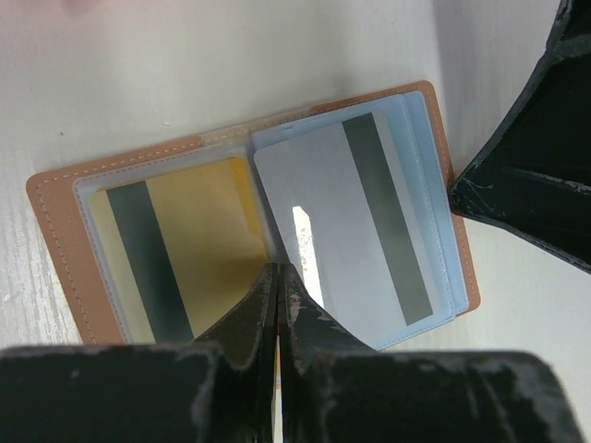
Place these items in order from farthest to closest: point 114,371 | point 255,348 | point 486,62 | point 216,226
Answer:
point 486,62
point 216,226
point 255,348
point 114,371

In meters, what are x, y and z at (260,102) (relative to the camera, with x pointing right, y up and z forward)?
(-0.013, 0.045, 0.151)

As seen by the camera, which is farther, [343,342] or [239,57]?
[239,57]

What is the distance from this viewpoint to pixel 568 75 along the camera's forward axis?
0.351 ft

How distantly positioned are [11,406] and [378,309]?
0.466ft

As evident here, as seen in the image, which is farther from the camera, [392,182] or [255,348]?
[392,182]

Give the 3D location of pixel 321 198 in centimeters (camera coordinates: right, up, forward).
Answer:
(1.0, 0.8, 15.0)

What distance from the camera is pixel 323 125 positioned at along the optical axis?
0.150 m

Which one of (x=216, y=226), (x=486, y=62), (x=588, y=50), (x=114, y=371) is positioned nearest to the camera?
(x=114, y=371)

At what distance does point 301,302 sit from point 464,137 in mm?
122

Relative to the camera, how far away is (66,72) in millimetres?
131

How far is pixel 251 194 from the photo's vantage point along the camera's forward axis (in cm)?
14.4

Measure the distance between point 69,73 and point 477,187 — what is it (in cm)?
15.2

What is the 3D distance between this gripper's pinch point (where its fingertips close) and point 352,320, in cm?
3.5

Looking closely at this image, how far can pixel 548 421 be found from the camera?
30 millimetres

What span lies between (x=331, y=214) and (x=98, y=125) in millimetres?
89

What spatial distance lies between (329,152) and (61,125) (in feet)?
0.307

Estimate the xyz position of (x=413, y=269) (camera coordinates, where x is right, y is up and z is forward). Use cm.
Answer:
(4.8, -2.0, 16.3)

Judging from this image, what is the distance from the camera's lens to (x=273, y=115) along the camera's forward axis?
15.2cm

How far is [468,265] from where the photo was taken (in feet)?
0.586

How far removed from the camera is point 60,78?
0.130m

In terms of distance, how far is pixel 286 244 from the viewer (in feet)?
0.486

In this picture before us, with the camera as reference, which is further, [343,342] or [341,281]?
[341,281]

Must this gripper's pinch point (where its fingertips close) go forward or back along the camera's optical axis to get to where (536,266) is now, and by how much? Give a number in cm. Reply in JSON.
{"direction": "forward", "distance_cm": 4.8}

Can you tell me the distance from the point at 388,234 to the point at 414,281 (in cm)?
2.3

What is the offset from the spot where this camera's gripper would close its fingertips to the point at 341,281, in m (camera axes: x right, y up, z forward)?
(0.024, -0.004, 0.005)

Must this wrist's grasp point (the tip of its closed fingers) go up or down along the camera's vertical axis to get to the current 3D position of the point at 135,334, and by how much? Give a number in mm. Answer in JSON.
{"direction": "down", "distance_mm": 20}
